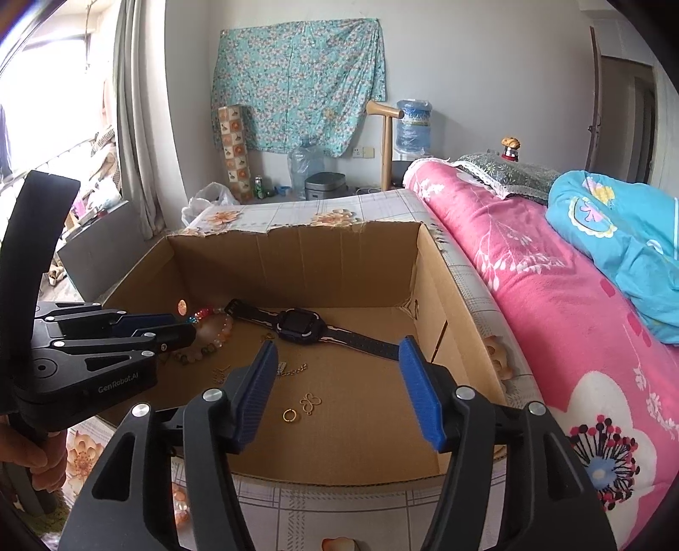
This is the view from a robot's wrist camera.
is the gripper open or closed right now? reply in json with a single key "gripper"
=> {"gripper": "open"}
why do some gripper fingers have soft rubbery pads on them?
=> soft pads add friction and give a little, so things are less likely to slip or get damaged.
between pixel [510, 213] and pixel [316, 262] which is further from camera
=> Pixel [510, 213].
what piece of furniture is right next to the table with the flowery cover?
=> the bed
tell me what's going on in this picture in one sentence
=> a hand-held gripper with blue-padded fingers is held over an open cardboard box with a black watch and some jewelry in it, in a bedroom with a pink flowered bed.
Now find how far the pink quilt near [552, 305] is from the watch near [299, 326]. Use millimeters.
=> 318 mm.
How far is pixel [135, 263] located from pixel [397, 424]? Use millimeters.
=> 1730 mm.
Range to the pink quilt near [552, 305]? Use millimeters.
=> 249 mm.
